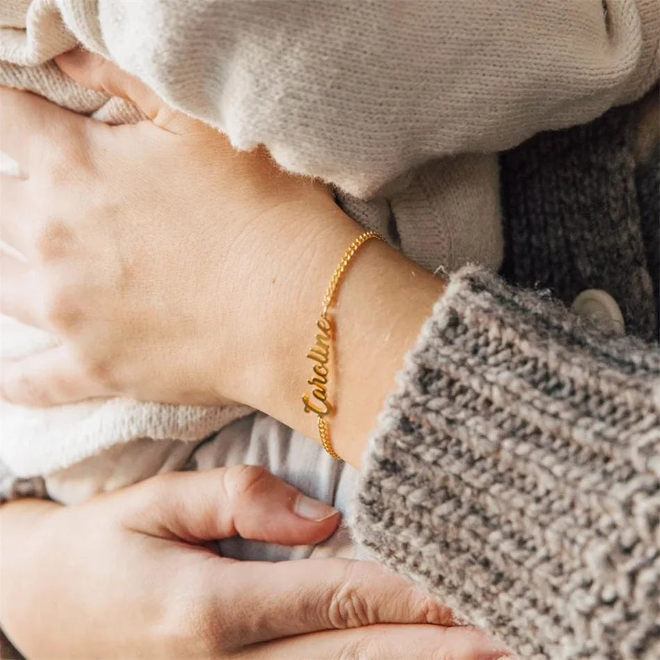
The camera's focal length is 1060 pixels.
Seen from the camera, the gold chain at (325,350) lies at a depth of 11 inches.
